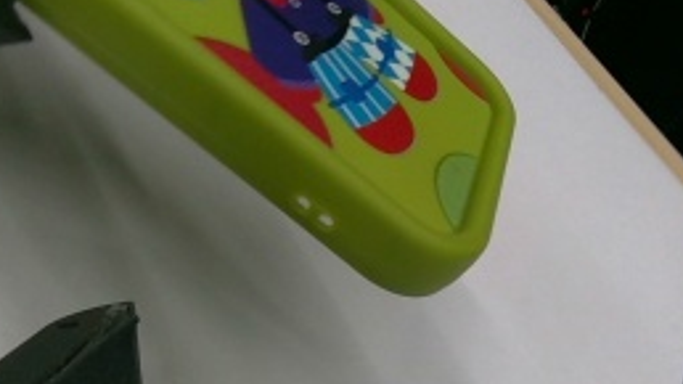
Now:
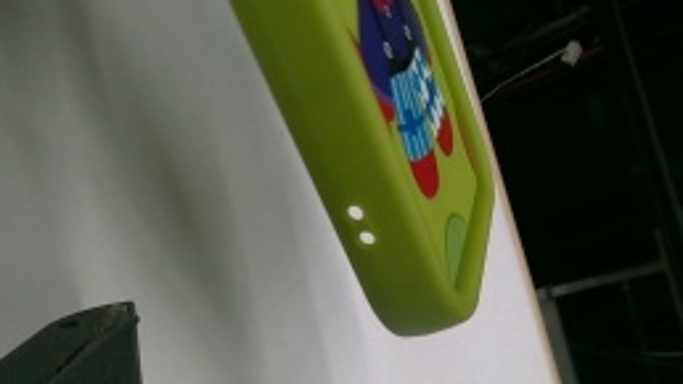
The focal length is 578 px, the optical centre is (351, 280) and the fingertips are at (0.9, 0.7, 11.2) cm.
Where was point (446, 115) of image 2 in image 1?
[418, 61]
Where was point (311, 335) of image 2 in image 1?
[409, 308]
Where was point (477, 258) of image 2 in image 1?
[489, 187]
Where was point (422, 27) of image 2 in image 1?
out of view
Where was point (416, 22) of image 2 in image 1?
out of view
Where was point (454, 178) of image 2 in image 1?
[443, 119]
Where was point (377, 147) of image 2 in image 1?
[288, 140]
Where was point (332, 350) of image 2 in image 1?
[438, 317]
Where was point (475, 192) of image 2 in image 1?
[488, 119]
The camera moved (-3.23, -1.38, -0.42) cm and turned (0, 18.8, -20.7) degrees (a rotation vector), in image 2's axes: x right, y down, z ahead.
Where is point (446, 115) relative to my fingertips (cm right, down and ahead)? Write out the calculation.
Match in image 1: (418, 61)
Lens distortion: small
Without the rotation = (418, 61) rotated by (0, -18.8, 20.7) degrees = (304, 66)
Shift in x = 304 - 446 = -142 px
Pixels from centre = 304 - 351 = -47 px
Depth = (focal length * move right - pixels from centre * move ahead) / shift = (578 * (-3.23) - (-47) * (-0.42)) / (-142) = (-1866.94 - 19.74) / (-142) = -1886.68 / (-142) = 13.3 cm
Right of the camera = (x - centre x) * depth / focal length = (446 - 351) * 13.3 / 578 = 2.2 cm
Down from the camera = (y - centre y) * depth / focal length = (115 - 280) * 13.3 / 578 = -3.8 cm
From the fingertips = (right, down, depth) - fingertips = (2.2, -3.8, 13.3) - (0.9, 0.7, 11.2) = (1.3, -4.5, 2.1) cm
Between the fingers? no
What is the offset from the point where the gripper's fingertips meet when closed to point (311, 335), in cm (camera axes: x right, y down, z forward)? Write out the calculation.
Match in image 1: (409, 308)
Lens distortion: small
Without the rotation = (409, 308) rotated by (0, -18.8, 20.7) degrees = (207, 293)
Shift in x = 207 - 311 = -104 px
Pixels from centre = 207 - 351 = -144 px
Depth = (focal length * move right - pixels from centre * move ahead) / shift = (578 * (-3.23) - (-144) * (-0.42)) / (-104) = (-1866.94 - 60.48) / (-104) = -1927.42 / (-104) = 18.5 cm
Right of the camera = (x - centre x) * depth / focal length = (311 - 351) * 18.5 / 578 = -1.3 cm
Down from the camera = (y - centre y) * depth / focal length = (335 - 280) * 18.5 / 578 = 1.8 cm
From the fingertips = (right, down, depth) - fingertips = (-1.3, 1.8, 18.5) - (0.9, 0.7, 11.2) = (-2.2, 1.1, 7.3) cm
Between the fingers? no
